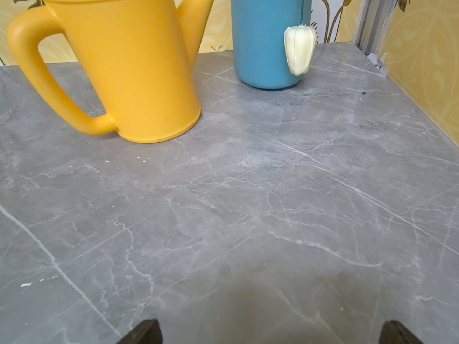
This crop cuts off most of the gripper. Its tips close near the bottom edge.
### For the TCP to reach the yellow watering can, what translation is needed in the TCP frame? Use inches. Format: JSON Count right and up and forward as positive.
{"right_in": -4.0, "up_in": 4.3, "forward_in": 6.0}

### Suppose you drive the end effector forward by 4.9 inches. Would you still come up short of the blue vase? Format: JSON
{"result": true}

